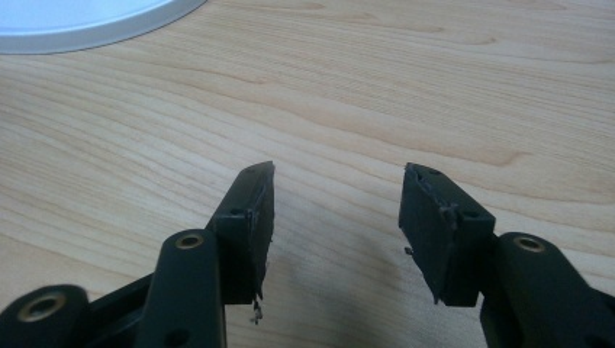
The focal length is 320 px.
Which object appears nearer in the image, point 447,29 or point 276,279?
point 276,279

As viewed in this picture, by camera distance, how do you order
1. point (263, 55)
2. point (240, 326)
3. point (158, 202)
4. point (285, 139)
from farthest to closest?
point (263, 55) → point (285, 139) → point (158, 202) → point (240, 326)

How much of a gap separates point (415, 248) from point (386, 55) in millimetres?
141

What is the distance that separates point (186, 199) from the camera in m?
0.132

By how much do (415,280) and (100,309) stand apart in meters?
0.096

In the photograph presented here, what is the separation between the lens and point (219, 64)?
0.187 m

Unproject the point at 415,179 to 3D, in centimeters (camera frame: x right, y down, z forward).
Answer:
(3.1, 0.1, 9.0)

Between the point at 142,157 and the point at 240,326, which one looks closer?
the point at 240,326

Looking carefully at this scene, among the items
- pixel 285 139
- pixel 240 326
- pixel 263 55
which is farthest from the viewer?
pixel 263 55

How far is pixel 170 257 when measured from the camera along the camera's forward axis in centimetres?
6.2

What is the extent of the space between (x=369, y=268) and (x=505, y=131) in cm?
10.3

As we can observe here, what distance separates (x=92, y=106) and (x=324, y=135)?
0.124 metres

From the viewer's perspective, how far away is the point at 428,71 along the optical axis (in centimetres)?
18.3

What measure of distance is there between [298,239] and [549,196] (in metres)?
0.109

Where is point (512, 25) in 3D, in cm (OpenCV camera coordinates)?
(14.2, -10.3, 21.4)

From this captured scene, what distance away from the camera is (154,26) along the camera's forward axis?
0.207m

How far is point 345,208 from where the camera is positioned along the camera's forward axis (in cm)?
13.0

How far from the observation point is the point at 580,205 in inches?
5.19

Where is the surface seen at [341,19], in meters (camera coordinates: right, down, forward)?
(0.024, -0.108, 0.217)

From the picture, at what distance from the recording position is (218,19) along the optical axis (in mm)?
216

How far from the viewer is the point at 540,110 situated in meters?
0.165

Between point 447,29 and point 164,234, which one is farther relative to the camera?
point 447,29
